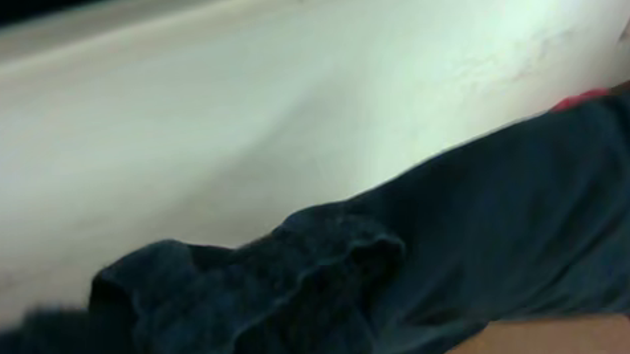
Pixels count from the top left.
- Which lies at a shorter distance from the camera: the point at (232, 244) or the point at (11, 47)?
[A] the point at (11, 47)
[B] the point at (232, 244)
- [A] the point at (11, 47)
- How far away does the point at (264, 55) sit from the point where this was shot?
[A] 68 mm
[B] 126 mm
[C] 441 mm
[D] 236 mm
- [C] 441 mm
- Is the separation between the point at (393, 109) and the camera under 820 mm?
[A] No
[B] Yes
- [B] Yes
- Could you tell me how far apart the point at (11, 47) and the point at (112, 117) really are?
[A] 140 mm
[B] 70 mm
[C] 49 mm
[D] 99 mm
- [D] 99 mm
